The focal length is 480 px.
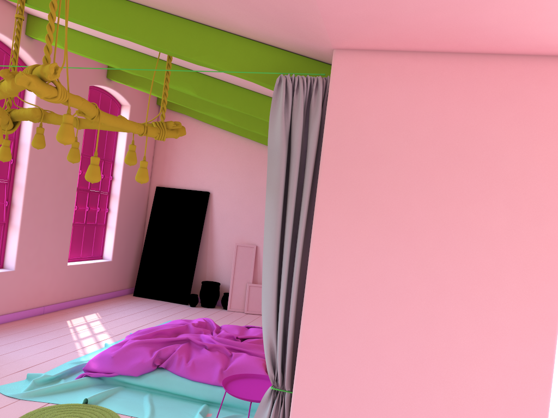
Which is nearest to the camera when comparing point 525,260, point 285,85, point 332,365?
point 525,260

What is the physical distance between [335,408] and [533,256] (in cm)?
144

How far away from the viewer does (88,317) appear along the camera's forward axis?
7395 mm

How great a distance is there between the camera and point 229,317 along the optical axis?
338 inches

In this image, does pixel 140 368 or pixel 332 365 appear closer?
pixel 332 365

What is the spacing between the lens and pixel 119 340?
6330 millimetres

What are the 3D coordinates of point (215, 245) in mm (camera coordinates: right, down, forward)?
(-1251, 615, 9524)

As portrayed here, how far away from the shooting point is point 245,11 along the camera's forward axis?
2.92m

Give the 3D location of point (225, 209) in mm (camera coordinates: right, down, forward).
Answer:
(-1044, -104, 9497)

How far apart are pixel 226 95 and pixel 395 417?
4.02m

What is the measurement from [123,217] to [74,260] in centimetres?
130

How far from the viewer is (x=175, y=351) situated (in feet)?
16.1

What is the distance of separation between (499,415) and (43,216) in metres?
6.47

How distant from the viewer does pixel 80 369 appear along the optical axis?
5.11 metres

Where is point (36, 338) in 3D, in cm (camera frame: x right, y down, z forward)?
(-303, 155, 604)

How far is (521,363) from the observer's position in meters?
2.67

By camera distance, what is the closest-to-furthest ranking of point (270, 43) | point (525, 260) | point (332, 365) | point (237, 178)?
point (525, 260), point (332, 365), point (270, 43), point (237, 178)

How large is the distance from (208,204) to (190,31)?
20.2ft

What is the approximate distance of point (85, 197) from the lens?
828 centimetres

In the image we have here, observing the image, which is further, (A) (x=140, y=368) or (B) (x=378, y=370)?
(A) (x=140, y=368)

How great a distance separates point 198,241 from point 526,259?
7294 millimetres

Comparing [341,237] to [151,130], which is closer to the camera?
[341,237]

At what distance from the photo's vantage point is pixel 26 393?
14.1 ft
